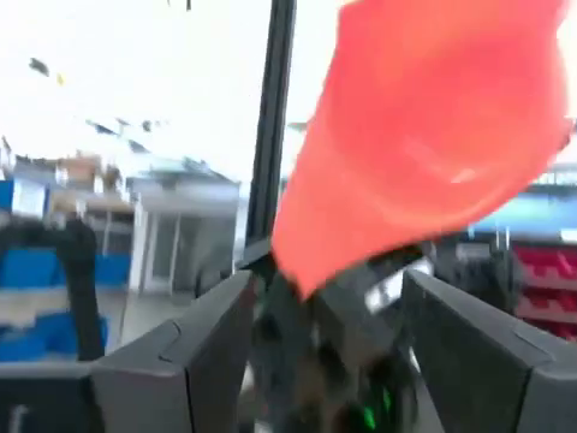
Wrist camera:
- I'd like the distance from the camera to the spot at [129, 243]. Report lengths in m.
- Somewhere near 3.8 m.
- I'd like the distance from the camera to the spot at [30, 270]. Report lengths in m.
- Somewhere near 2.9 m.
- I'd like the distance from the camera to the spot at [24, 112]. Report lengths in m.
- Somewhere near 2.7 m.
- I'd like the distance from the camera to the spot at [90, 181]. Report lengths in m.
- Somewhere near 3.3 m.
- I'd like the distance from the camera to the spot at [23, 152]. Report lengths in m.
- Somewhere near 2.9 m.
- I'd like the distance from the camera to the spot at [204, 131]. Report lengths in m.
- Somewhere near 3.5 m.
- What's the camera depth reading for the spot at [28, 27] in m?
- Roughly 2.5 m from the viewpoint.
